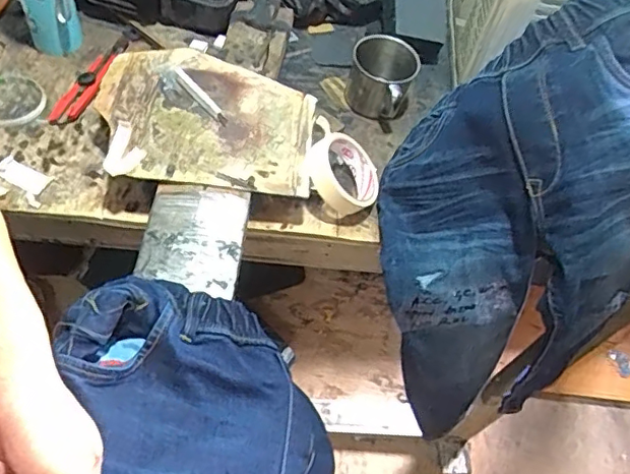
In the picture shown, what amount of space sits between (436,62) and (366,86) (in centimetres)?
13.9

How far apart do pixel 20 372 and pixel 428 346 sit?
433 millimetres

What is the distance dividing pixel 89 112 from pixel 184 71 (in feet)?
0.454

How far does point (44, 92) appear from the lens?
71.5 centimetres

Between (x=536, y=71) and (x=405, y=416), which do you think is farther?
(x=405, y=416)

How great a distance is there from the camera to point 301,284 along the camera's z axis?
1532mm

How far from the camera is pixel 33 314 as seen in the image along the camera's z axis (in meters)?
0.363

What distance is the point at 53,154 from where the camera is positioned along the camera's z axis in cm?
67.1

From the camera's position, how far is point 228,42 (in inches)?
29.80

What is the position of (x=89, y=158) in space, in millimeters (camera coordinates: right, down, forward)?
(-265, -93, 672)

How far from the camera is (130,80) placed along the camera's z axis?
659 millimetres

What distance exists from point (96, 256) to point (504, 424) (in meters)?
1.073

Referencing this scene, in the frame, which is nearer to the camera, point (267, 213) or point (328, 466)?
point (328, 466)

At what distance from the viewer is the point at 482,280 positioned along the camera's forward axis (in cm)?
60.2

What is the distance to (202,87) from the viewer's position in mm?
660

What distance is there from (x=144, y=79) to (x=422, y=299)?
15.71 inches

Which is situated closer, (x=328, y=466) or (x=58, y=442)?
(x=58, y=442)

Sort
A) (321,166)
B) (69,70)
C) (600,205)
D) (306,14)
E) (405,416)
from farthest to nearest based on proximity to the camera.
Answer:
(405,416) → (306,14) → (69,70) → (321,166) → (600,205)

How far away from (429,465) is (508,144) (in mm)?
1018

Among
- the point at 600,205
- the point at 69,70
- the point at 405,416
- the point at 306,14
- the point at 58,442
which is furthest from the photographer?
the point at 405,416

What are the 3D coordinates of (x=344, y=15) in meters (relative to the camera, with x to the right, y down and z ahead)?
(0.044, -0.325, 0.841)

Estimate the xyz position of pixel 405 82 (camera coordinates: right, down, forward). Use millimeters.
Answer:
(111, -189, 710)

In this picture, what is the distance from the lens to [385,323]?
58.85 inches
